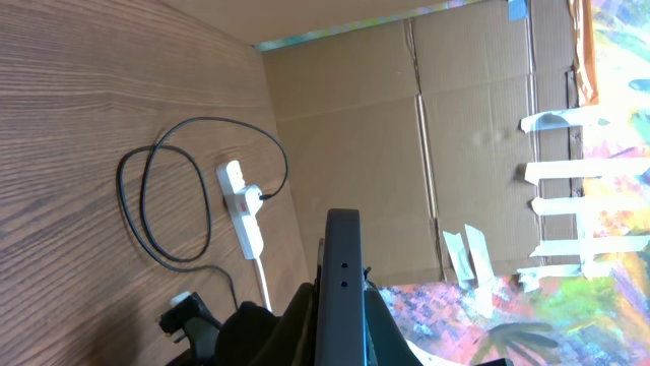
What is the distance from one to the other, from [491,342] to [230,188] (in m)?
1.04

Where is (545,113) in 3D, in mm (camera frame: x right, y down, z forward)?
(609, -195, 906)

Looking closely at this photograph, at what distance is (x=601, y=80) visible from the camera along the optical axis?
2.847ft

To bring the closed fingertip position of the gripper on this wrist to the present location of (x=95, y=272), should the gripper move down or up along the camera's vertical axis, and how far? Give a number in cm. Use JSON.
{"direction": "down", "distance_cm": 6.1}

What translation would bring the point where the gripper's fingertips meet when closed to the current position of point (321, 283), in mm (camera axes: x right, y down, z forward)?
(0, -9, -13)

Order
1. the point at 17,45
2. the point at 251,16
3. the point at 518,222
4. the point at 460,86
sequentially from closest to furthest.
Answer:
the point at 17,45
the point at 251,16
the point at 460,86
the point at 518,222

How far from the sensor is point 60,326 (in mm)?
302

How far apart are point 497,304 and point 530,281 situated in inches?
5.11

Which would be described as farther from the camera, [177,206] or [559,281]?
[559,281]

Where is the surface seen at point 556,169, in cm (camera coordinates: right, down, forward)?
(66.0, -4.1, 93.8)

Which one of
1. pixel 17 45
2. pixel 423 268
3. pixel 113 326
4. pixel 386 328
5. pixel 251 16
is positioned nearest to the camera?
pixel 386 328

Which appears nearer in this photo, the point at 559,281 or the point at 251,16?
the point at 251,16

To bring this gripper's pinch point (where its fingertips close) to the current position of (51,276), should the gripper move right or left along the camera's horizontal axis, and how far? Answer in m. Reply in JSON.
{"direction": "left", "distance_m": 0.252}

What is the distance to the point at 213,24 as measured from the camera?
699 millimetres

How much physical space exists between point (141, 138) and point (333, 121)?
2.104 feet

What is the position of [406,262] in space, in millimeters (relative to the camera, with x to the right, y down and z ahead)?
(265, 260, 1084)

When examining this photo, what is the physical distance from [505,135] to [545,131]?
0.11 metres

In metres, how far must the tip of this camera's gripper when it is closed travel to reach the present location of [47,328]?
0.33

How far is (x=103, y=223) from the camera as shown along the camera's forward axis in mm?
364

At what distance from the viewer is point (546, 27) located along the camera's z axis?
33.86 inches

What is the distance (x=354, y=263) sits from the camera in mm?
88

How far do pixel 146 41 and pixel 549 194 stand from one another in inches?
41.93

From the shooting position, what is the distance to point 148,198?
0.44 m

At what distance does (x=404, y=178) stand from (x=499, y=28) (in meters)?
0.48

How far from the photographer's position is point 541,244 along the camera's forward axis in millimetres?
1003

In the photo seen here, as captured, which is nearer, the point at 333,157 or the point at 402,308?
the point at 333,157

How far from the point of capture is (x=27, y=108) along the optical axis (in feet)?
1.00
